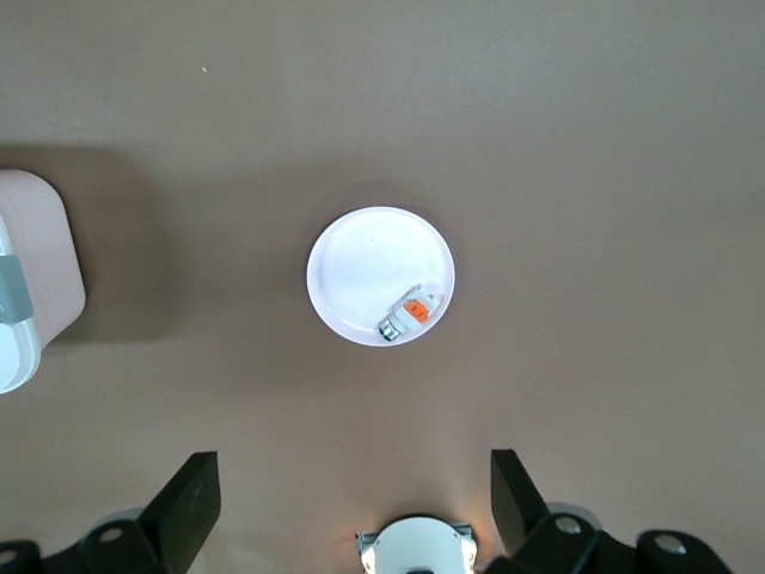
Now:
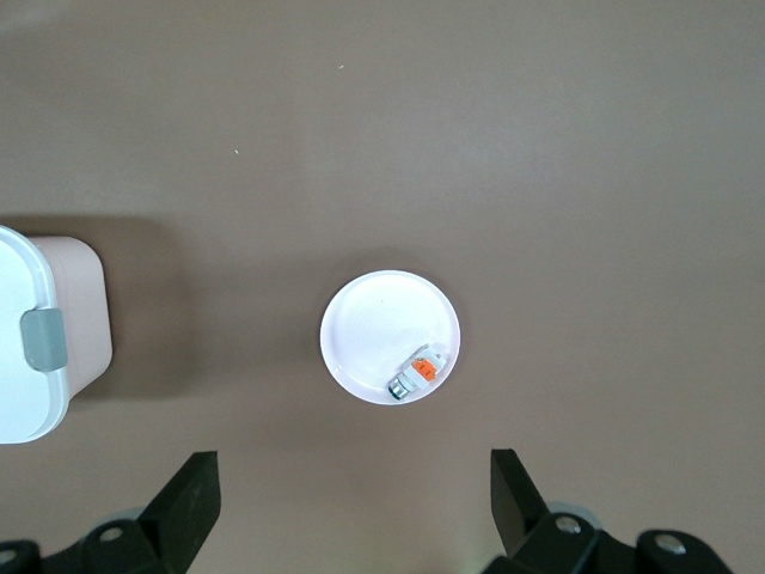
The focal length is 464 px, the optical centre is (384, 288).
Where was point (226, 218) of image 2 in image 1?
[198, 147]
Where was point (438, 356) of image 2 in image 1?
[431, 297]
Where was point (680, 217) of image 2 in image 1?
[698, 147]
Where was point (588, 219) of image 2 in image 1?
[598, 149]
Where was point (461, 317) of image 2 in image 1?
[456, 256]
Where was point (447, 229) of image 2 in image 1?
[443, 160]
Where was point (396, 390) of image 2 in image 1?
[387, 331]
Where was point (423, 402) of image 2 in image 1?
[415, 343]
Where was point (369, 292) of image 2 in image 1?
[359, 229]
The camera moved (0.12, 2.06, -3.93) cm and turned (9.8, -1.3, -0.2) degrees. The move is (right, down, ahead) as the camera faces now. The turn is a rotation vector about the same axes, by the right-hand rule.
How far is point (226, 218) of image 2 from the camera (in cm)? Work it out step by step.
Match in image 1: (198, 147)
Lens distortion: small
Without the rotation = (198, 147) rotated by (-9.8, 1.3, 0.2) degrees = (217, 230)
Shift in y = 230 - 218 = 12 px
Pixels from centre = 230 - 288 = -58 px
Depth = (focal length * move down - pixels from centre * move ahead) / shift = (464 * 2.06 - (-58) * (-3.93)) / 12 = (955.84 - 227.94) / 12 = 727.9 / 12 = 60.7 cm
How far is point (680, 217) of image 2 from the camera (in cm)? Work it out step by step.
Match in image 1: (698, 147)
Lens distortion: small
Without the rotation = (698, 147) rotated by (-9.8, 1.3, 0.2) degrees = (702, 230)
Shift in x = 702 - 680 = 22 px
Pixels from centre = 702 - 384 = 318 px
Depth = (focal length * move right - pixels from centre * move ahead) / shift = (464 * 0.12 - 318 * (-3.93)) / 22 = (55.68 - (-1249.74)) / 22 = 1305.42 / 22 = 59.3 cm
